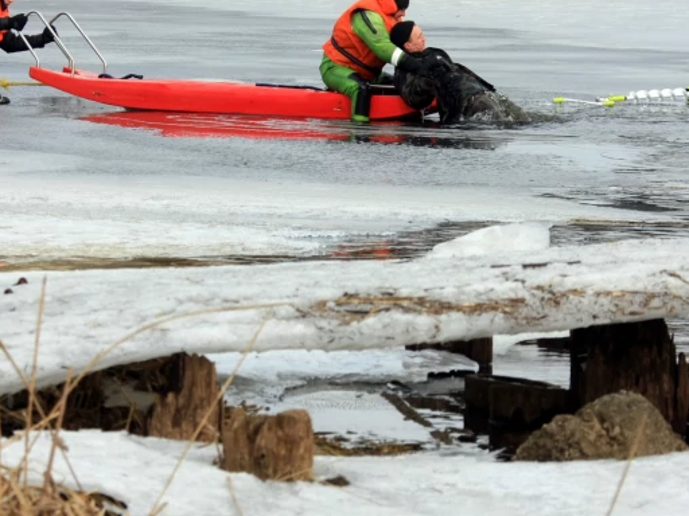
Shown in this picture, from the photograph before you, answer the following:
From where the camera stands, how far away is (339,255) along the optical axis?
12828 millimetres

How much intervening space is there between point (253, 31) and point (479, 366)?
102 ft

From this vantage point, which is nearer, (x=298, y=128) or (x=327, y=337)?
(x=327, y=337)

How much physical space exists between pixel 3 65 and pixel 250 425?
1060 inches

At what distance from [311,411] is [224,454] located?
6.65 feet

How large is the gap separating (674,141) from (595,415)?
14.6m

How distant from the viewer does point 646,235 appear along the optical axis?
550 inches

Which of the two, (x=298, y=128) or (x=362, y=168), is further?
(x=298, y=128)

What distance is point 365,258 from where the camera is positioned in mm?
12712

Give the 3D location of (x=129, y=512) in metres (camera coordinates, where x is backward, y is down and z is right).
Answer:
(-6.01, 0.49, -0.41)

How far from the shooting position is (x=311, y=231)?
14.1 m

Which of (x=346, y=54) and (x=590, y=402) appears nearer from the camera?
(x=590, y=402)

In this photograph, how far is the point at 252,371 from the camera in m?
9.36

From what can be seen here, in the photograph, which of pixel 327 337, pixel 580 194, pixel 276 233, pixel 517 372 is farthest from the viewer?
pixel 580 194

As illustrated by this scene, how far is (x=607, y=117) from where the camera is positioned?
24.6 m

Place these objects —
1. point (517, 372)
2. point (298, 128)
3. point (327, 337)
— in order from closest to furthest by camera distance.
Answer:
point (327, 337) < point (517, 372) < point (298, 128)

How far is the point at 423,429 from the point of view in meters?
8.46

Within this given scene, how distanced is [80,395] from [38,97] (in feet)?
67.6

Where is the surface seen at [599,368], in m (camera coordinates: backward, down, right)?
(-8.15, 0.29, 0.67)

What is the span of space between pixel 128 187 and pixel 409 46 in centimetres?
741

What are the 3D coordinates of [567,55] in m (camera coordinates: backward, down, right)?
(-34.52, -2.24, 2.47)

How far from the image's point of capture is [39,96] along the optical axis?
28286 mm

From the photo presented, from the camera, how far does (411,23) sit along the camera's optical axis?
23.7 metres
